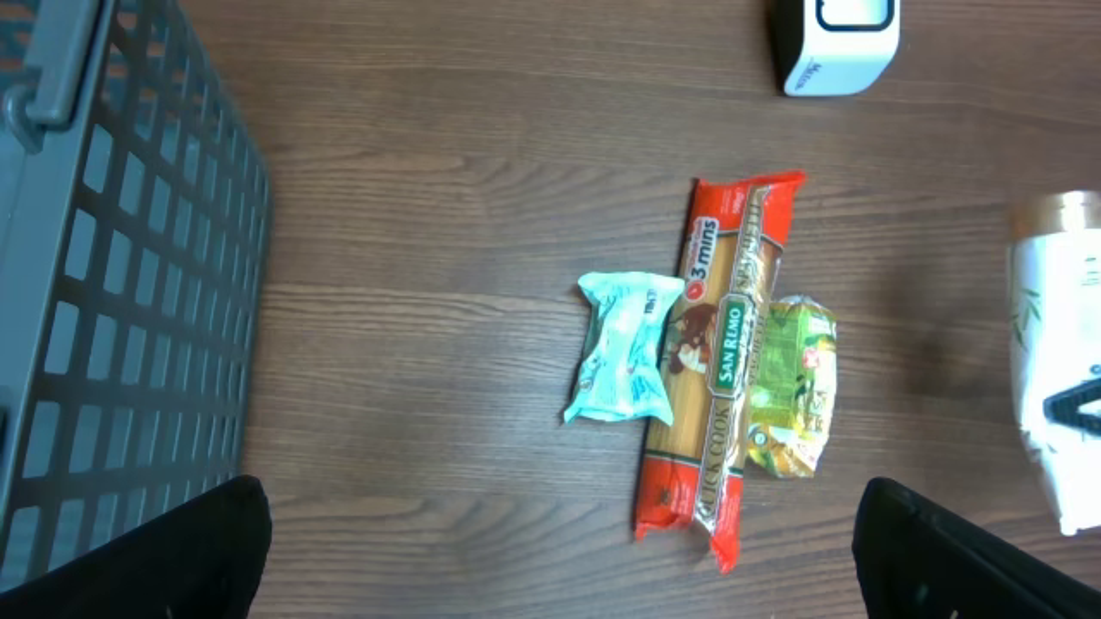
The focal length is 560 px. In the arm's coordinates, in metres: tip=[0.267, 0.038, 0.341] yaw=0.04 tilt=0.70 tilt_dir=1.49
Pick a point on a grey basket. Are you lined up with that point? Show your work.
Grey basket: at (135, 174)
Going straight down, the gripper lands at: (504, 461)
Error right in the picture ≈ -0.178 m
Error up in the picture ≈ 0.129 m
Picture right, in the arm's axes = (cos(yaw), sin(yaw)) = (cos(0.04), sin(0.04)) = (0.999, 0.040)
Picture up, in the arm's axes = (-sin(yaw), cos(yaw)) = (-0.040, 0.999)
Move = error right × picture right + error up × picture up = -0.178 × (0.999, 0.040) + 0.129 × (-0.040, 0.999) = (-0.183, 0.122) m
New position = tip + move = (0.267, 0.038) + (-0.183, 0.122) = (0.084, 0.160) m
Distance to move = √((-0.183)² + 0.122²) = 0.220 m
Lined up (within 0.02 m)? 0.220 ≥ 0.02, so no
